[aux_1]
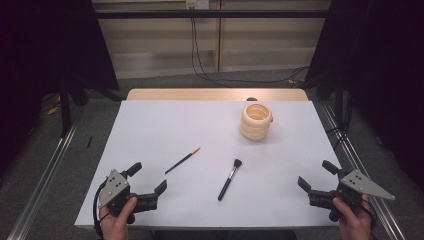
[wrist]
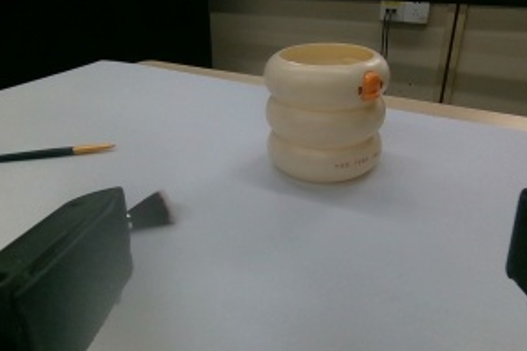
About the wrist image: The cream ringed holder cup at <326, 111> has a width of ten centimetres.
